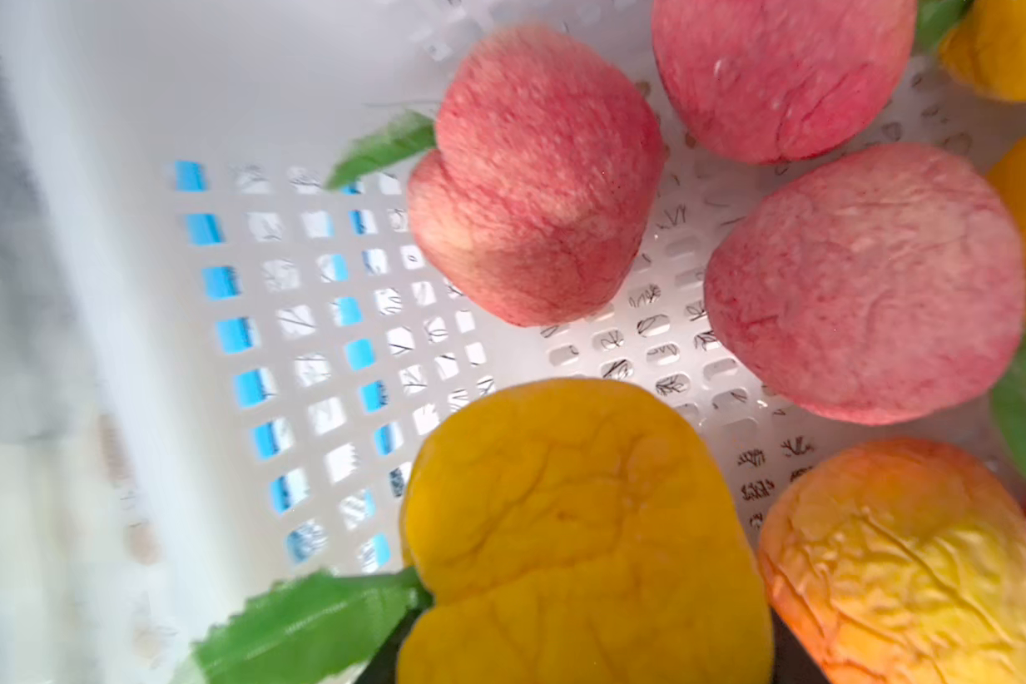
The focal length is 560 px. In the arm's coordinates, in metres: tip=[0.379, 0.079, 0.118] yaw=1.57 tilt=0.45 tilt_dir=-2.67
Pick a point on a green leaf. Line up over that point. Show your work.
Green leaf: pixel (943, 1)
Where the gripper would land: (647, 457)
Offset right in the image ~ 0.071 m
Offset up in the image ~ 0.117 m
Image right, in the arm's axes = (cos(yaw), sin(yaw)) = (cos(1.57), sin(1.57)) = (0.001, 1.000)
Image up, in the arm's axes = (-sin(yaw), cos(yaw)) = (-1.000, 0.001)
Move = offset right * image right + offset up * image up = 0.071 * (0.001, 1.000) + 0.117 * (-1.000, 0.001) = (-0.117, 0.071) m
Target = tip + move = (0.379, 0.079) + (-0.117, 0.071) = (0.262, 0.150) m
Length of the move = sqrt((-0.117)**2 + 0.071**2) = 0.137 m
Lined up before the move (within 0.02 m)? 0.137 >= 0.02, so no
